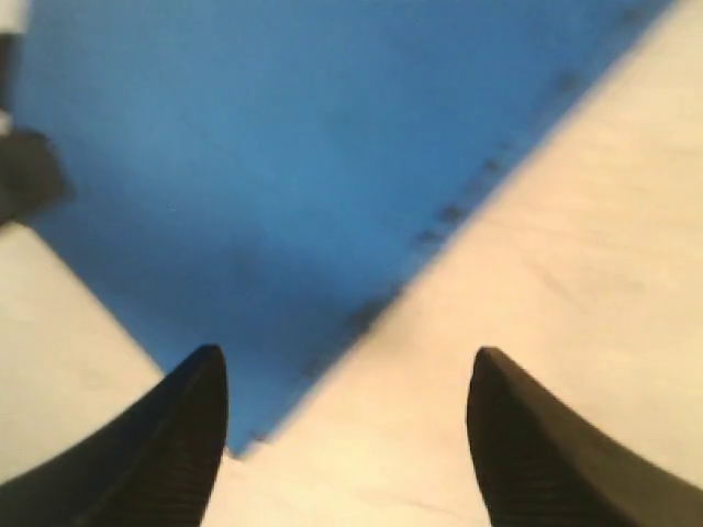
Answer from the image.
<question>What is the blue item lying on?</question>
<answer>The blue item is lying on a pale, tan surface.</answer>
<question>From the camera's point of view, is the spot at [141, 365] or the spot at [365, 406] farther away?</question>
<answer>The spot at [141, 365].</answer>
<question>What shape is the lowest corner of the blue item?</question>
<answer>pointed, roughly a right angle</answer>
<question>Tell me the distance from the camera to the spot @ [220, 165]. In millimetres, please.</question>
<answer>Approximately 167 millimeters.</answer>
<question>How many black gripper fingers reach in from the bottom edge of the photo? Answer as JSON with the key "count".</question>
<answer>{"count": 2}</answer>
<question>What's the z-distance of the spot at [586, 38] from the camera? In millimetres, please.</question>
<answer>Approximately 102 millimeters.</answer>
